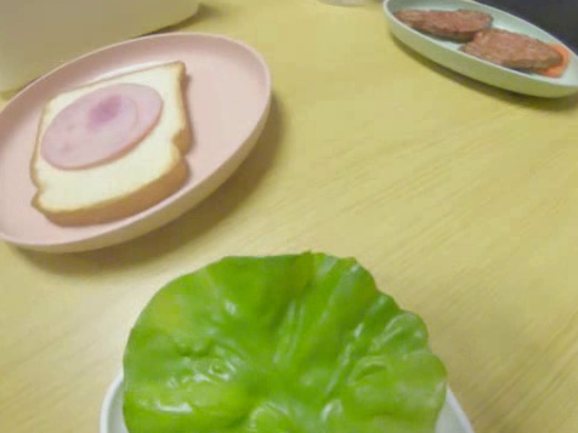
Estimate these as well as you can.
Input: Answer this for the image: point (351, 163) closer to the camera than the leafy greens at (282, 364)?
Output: no
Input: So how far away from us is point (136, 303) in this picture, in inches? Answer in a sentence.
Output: Point (136, 303) has a depth from the camera of 7 in.
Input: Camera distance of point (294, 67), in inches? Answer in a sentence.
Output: Point (294, 67) appears at a camera distance of 12 in.
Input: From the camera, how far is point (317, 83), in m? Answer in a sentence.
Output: In camera coordinates, point (317, 83) has a depth of 0.30 m.
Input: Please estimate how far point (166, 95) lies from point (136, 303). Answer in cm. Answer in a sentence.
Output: The direct distance between point (166, 95) and point (136, 303) works out to 15 cm.
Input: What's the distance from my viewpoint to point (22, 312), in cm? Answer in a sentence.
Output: Point (22, 312) is at a depth of 18 cm.
